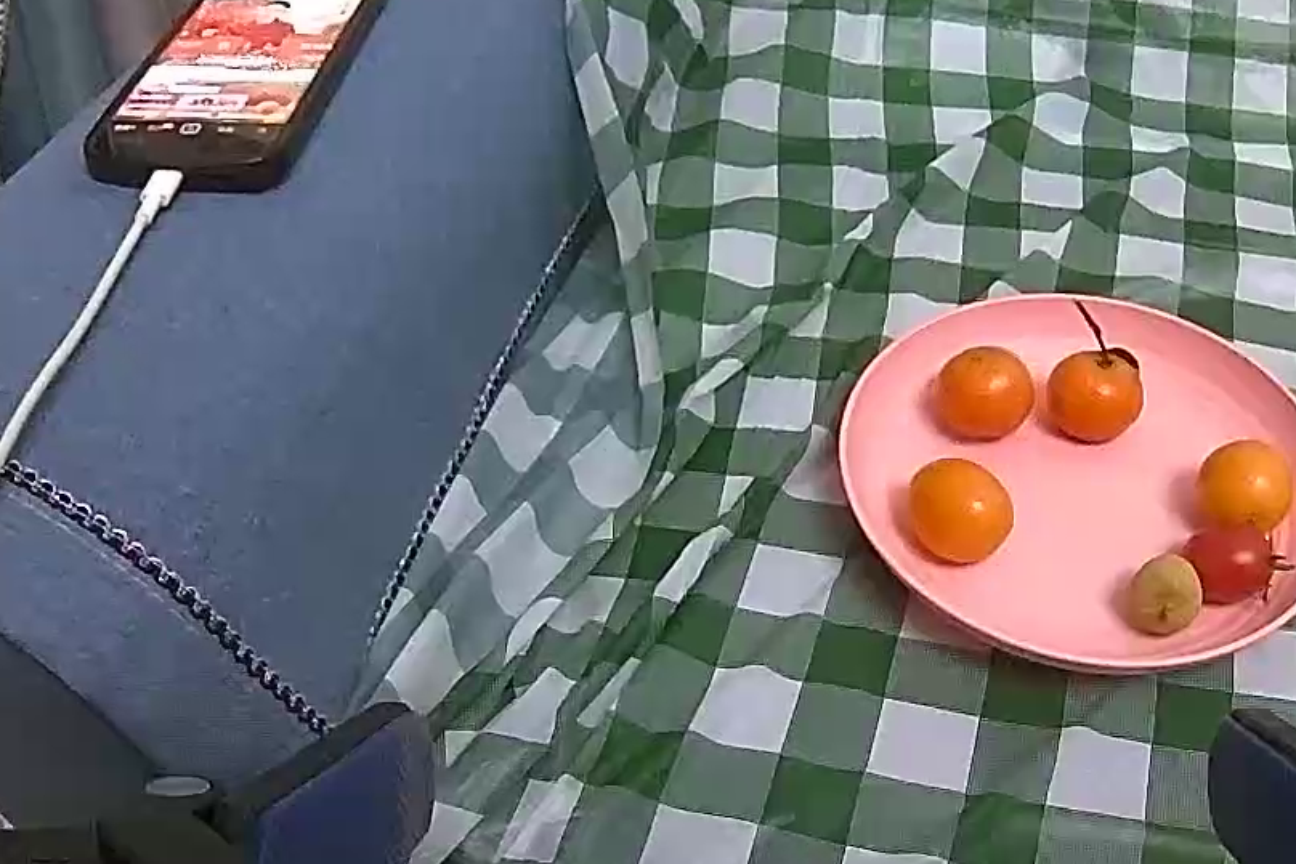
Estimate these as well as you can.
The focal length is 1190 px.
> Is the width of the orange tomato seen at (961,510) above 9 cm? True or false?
false
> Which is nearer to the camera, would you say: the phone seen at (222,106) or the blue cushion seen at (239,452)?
the blue cushion
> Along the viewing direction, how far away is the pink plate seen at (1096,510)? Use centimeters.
approx. 45.5 cm
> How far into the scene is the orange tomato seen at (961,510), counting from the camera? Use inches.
approx. 16.7 in
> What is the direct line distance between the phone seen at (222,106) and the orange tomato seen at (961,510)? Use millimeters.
approx. 296 mm
